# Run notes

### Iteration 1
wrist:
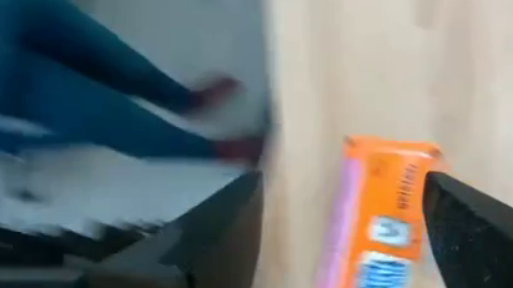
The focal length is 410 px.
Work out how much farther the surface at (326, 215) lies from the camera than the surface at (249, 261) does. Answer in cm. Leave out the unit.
19.7
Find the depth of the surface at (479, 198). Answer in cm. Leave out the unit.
8.2
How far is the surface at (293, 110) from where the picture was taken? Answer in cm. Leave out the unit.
31.1
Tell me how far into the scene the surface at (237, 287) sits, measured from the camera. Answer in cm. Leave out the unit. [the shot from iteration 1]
8.4
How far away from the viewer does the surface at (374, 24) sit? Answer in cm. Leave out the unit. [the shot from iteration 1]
29.0

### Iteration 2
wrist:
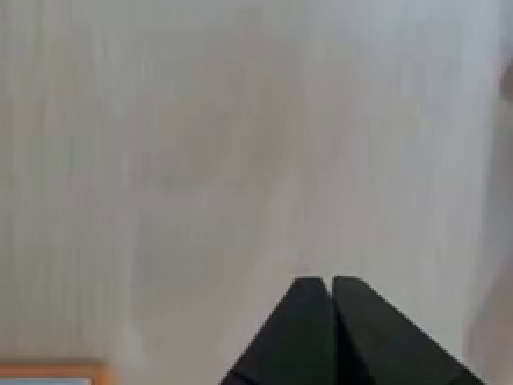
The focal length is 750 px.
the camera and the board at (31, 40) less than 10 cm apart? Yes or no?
no

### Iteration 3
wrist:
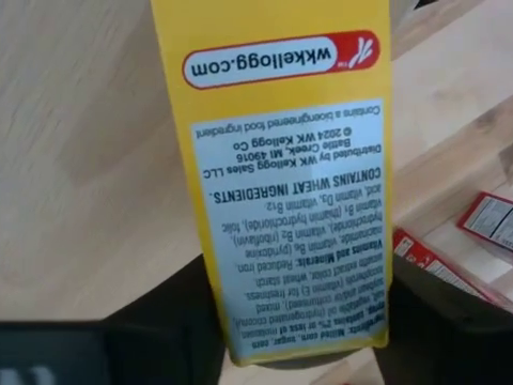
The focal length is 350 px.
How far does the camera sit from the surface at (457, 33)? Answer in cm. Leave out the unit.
28.4
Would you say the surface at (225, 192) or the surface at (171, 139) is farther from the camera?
surface at (171, 139)
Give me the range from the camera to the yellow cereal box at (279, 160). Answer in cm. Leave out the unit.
6.6
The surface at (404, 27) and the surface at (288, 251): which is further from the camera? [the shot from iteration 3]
surface at (404, 27)
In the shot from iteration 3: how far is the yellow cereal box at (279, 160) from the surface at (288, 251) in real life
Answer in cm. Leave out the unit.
1.9
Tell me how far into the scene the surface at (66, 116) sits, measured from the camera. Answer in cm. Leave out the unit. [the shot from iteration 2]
15.5
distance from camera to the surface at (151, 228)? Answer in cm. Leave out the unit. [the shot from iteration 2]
16.5
